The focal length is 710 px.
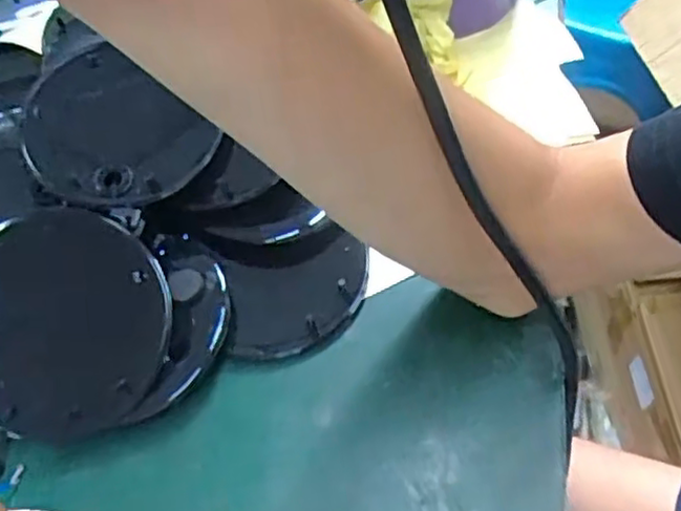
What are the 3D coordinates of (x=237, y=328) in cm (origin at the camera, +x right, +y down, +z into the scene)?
(-5.1, 3.7, 36.1)

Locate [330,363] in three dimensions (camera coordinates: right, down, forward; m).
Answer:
(-0.005, 0.053, 0.352)

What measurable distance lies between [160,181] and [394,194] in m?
0.165

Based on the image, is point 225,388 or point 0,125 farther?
point 0,125

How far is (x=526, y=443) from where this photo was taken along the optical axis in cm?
31.9

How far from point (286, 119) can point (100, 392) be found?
0.603 feet

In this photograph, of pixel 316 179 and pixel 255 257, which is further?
pixel 255 257

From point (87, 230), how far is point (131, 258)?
23 millimetres

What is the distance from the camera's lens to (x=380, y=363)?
0.351 metres

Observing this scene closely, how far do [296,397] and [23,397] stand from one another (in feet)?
0.401

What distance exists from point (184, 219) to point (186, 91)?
0.183m

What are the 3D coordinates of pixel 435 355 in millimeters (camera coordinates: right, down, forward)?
(48, 50, 352)

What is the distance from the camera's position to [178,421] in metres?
0.338

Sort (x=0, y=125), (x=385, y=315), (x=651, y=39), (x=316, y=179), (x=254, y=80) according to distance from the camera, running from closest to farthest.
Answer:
1. (x=254, y=80)
2. (x=316, y=179)
3. (x=385, y=315)
4. (x=0, y=125)
5. (x=651, y=39)

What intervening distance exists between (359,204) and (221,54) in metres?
0.077

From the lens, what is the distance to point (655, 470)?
0.611 m

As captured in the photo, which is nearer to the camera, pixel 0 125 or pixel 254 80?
pixel 254 80

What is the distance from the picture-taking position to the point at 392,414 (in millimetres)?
337

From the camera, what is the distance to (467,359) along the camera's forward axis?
349 millimetres

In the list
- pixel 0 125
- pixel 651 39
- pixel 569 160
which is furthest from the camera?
pixel 651 39

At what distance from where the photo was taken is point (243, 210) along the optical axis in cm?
38.4

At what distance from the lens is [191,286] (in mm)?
361

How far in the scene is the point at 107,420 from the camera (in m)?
0.337
